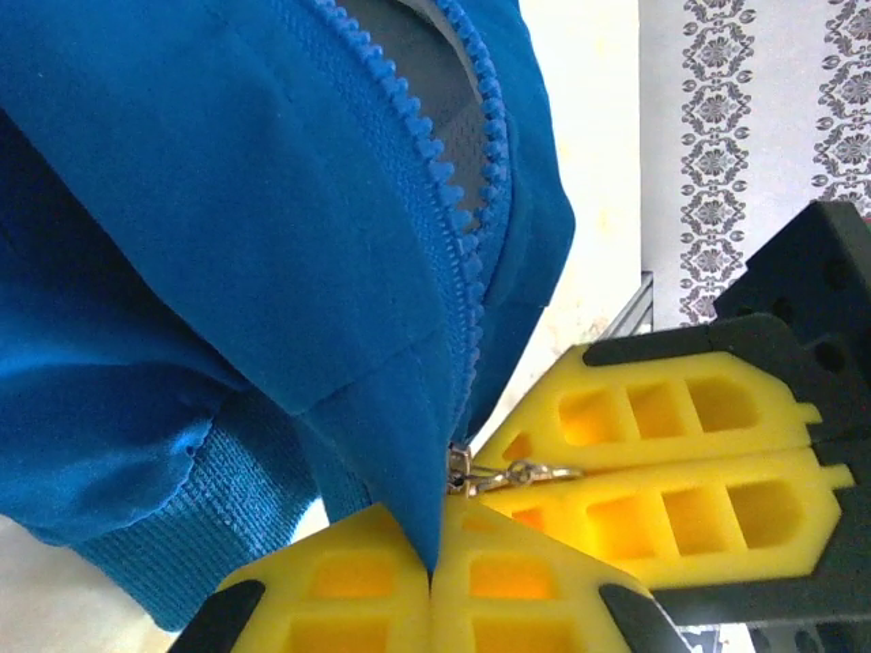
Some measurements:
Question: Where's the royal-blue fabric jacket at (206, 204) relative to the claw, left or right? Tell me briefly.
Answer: Left!

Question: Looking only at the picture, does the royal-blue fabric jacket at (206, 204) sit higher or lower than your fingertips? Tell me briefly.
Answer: The royal-blue fabric jacket at (206, 204) is higher in the picture.

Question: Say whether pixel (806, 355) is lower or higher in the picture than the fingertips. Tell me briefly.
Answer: In the picture, pixel (806, 355) appears higher than the fingertips.

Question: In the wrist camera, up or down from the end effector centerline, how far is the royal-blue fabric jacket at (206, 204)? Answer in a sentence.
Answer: I'd say 5.6 cm up.

